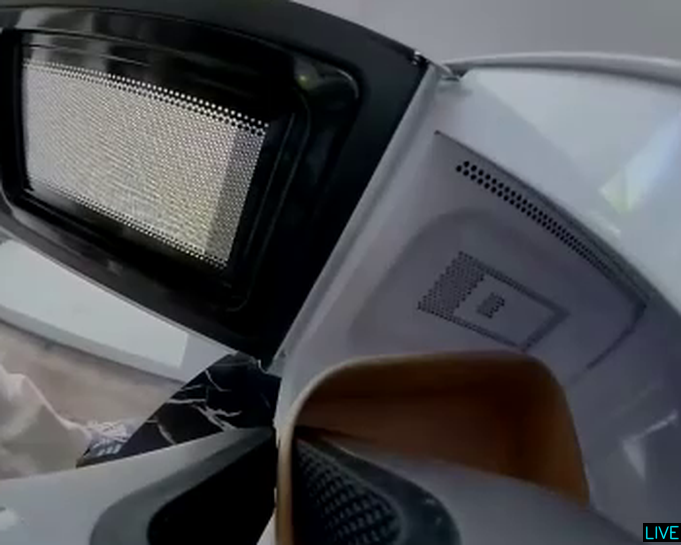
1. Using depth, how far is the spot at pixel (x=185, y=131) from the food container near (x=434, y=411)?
It's about 0.210 m.
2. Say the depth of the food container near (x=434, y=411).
0.136 m.
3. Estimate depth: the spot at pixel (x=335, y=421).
The depth is 0.120 m.
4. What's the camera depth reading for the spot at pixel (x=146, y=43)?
0.116 m or so.
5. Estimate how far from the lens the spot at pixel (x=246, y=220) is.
Approximately 0.181 m.
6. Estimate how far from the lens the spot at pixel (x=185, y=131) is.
0.154 m.
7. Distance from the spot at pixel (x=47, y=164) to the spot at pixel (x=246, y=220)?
I get 0.192 m.
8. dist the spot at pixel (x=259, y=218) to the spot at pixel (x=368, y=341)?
They're about 0.126 m apart.
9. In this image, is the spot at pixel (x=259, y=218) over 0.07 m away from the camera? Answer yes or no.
yes
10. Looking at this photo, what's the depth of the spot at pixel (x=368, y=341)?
Looks like 0.230 m.
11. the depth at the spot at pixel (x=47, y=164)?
It's roughly 0.165 m from the lens.
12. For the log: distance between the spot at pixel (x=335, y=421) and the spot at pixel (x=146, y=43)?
My estimate is 0.217 m.
